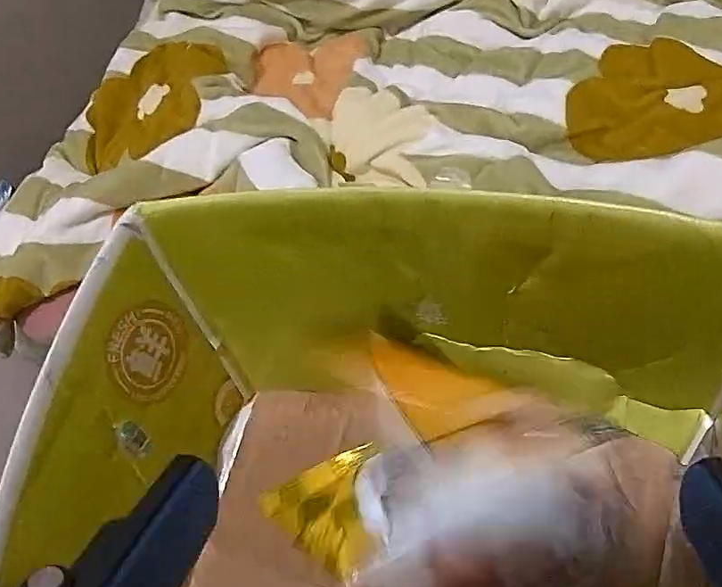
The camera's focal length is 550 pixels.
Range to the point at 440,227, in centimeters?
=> Roughly 16.7 cm.
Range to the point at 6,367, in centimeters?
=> Roughly 99.9 cm.
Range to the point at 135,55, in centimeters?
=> Roughly 89.8 cm.
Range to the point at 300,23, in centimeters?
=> Roughly 85.3 cm.
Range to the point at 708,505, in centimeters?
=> Roughly 8.3 cm.
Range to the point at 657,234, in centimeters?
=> Roughly 13.4 cm.
